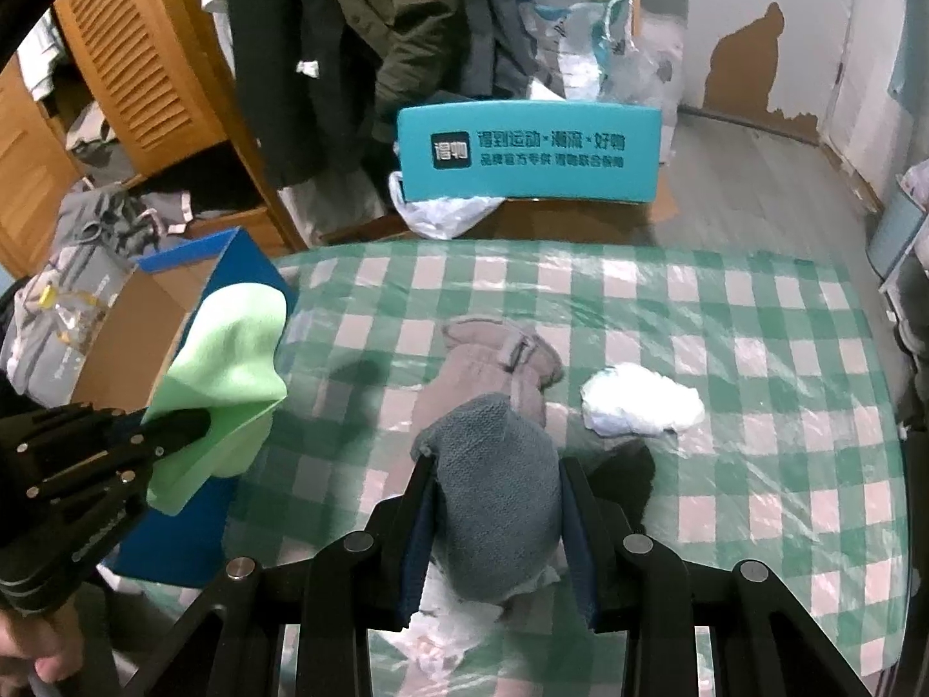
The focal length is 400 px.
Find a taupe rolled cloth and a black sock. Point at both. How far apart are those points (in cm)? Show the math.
Taupe rolled cloth: pixel (488, 357), depth ≈ 27.2 cm
Black sock: pixel (624, 475), depth ≈ 24.2 cm
Gap across the image ≈ 11.7 cm
Depth gap = 27.2 - 24.2 = 3.0 cm
Straight-line distance = sqrt(gap across the image^2 + depth gap^2) = sqrt(11.7^2 + 3.0^2) = 12.1 cm
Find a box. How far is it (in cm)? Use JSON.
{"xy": [159, 293], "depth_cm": 36.6}
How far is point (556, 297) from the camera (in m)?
0.347
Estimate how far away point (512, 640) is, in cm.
21.5
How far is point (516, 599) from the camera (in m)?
0.235
